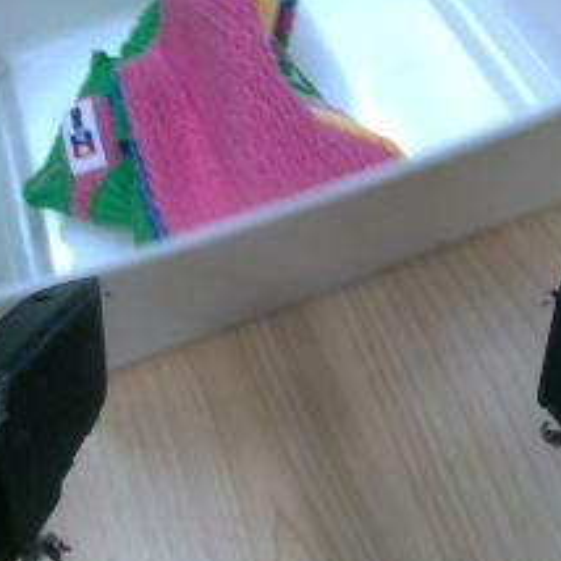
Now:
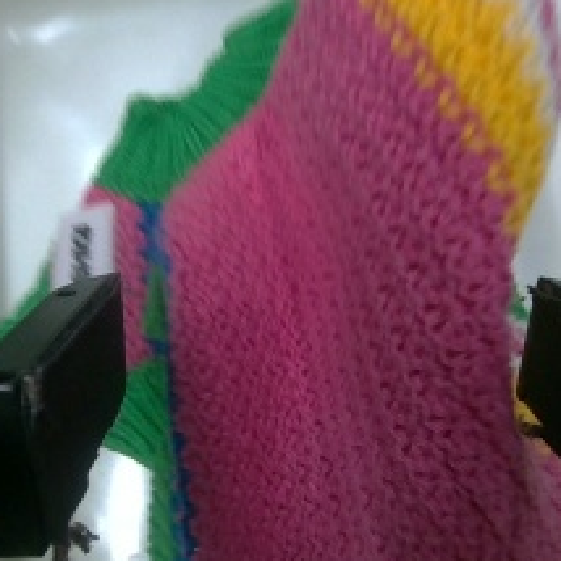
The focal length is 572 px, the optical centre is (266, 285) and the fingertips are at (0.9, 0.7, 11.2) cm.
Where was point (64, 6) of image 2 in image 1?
[51, 38]
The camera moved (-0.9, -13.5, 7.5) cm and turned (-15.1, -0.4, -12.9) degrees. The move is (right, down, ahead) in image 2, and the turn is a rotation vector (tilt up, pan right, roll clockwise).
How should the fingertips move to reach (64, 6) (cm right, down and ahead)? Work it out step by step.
Same point in image 1: (51, 38)
Lens distortion: small
With the camera's turn undone = (51, 38) rotated by (15.1, 0.4, 12.9) degrees = (107, -220)
Disparity in y = -220 - 6 = -226 px
Pixels from centre = -220 - 285 = -505 px
Depth = (focal length * move down - pixels from centre * move ahead) / disparity = (572 * (-13.5) - (-505) * 7.5) / (-226) = (-7722 - (-3787.5)) / (-226) = -3934.5 / (-226) = 17.4 cm
Right of the camera = (x - centre x) * depth / focal length = (64 - 266) * 17.4 / 572 = -6.1 cm
Down from the camera = (y - centre y) * depth / focal length = (6 - 285) * 17.4 / 572 = -8.5 cm
Offset = (right, down, depth) - fingertips = (-6.1, -8.5, 17.4) - (0.9, 0.7, 11.2) = (-7.0, -9.2, 6.2) cm
Between the fingers? no
